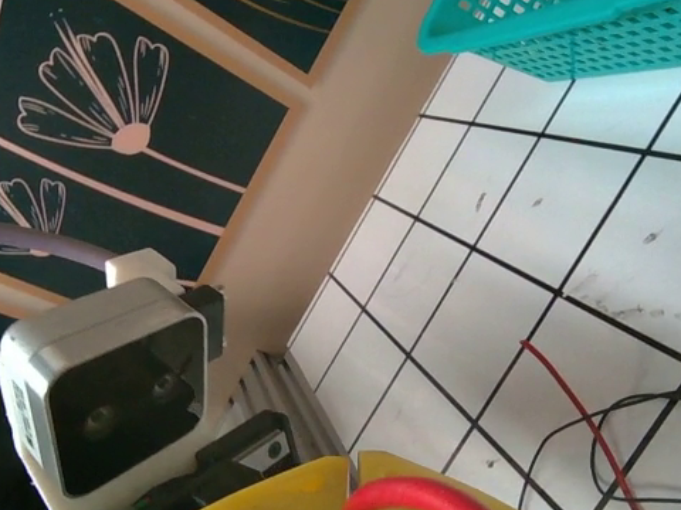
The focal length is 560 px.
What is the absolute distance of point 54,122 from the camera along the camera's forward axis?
573mm

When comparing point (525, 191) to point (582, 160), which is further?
point (525, 191)

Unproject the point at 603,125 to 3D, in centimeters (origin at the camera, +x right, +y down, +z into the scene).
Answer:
(17.8, -8.8, 38.0)

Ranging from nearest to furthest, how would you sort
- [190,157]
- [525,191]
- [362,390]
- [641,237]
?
[641,237], [525,191], [362,390], [190,157]

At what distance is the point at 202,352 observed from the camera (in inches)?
5.88

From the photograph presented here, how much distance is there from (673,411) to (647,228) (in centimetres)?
10.7

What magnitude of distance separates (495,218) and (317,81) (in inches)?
12.28

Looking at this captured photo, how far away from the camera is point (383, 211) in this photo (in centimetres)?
59.3

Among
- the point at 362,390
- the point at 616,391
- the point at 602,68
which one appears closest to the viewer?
the point at 616,391

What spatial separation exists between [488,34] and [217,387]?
0.54m

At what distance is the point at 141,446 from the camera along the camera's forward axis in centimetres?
14.8

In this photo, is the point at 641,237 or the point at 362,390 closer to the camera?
the point at 641,237

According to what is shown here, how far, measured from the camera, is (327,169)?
0.68 meters

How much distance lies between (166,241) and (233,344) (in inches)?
6.13

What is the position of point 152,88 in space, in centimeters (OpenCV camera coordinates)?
(-19.8, -17.5, 59.6)

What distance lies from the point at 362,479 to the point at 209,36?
1.980ft

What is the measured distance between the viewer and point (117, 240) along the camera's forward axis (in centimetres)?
62.5

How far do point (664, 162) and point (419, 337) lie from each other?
214 millimetres

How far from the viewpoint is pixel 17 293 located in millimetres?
608

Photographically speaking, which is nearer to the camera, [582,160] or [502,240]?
[582,160]

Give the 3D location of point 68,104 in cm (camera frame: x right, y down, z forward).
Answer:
(-27.6, -15.3, 57.4)

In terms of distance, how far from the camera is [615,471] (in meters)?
0.27

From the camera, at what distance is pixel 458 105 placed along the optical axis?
0.56 metres
